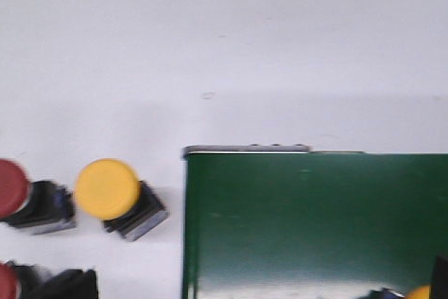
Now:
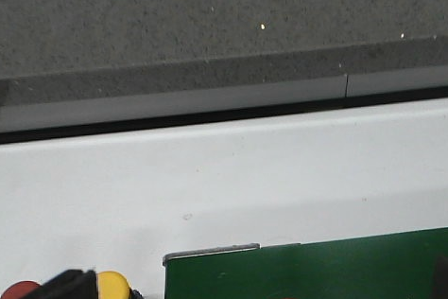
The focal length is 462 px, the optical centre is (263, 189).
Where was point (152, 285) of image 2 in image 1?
[164, 175]
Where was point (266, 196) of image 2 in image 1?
[308, 79]
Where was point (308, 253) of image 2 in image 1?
[372, 163]
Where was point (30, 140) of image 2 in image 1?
out of view
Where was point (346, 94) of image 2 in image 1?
out of view
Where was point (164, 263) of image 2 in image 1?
[185, 156]
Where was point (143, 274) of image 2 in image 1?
[152, 162]
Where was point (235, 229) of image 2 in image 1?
[268, 118]
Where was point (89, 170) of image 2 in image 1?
[82, 19]
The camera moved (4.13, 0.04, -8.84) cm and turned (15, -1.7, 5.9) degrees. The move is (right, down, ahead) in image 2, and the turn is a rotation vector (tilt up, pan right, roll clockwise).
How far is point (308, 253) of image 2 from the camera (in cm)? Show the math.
In image 1: (372, 163)
Lens distortion: small
With the camera's turn undone = (372, 163) rotated by (-15, 1.7, -5.9) degrees = (392, 273)
Disparity in x = 392 − 308 = 84 px
Pixels from centre = 392 − 263 = 129 px
Depth = (focal length × move right − pixels from centre × move ahead) ÷ disparity = (462 × 4.13 − 129 × (-8.84)) ÷ 84 = (1908.06 − (-1140.36)) ÷ 84 = 3048.42 ÷ 84 = 36.3 cm
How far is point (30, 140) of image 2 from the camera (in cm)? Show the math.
In image 1: out of view, so can't triangulate
Estimated depth ≈ 54.1 cm
